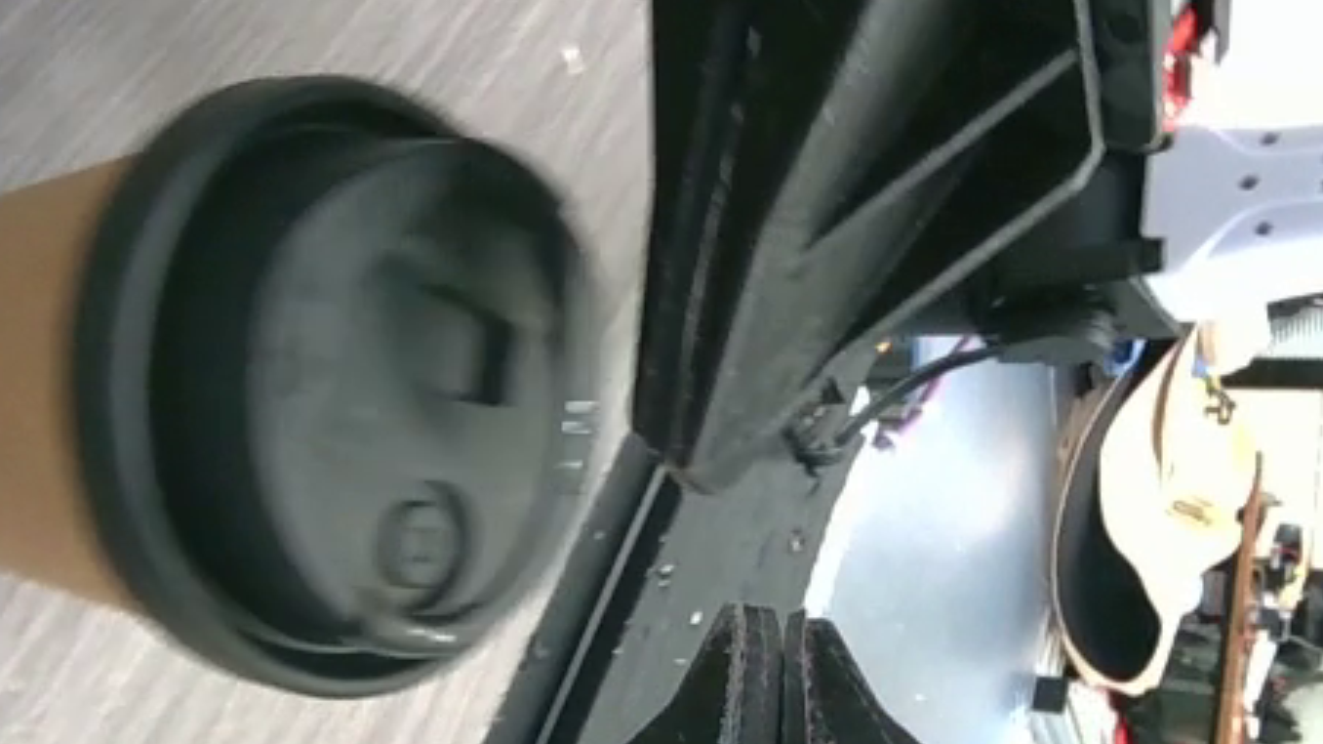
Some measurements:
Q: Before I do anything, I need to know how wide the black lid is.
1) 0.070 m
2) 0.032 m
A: 1
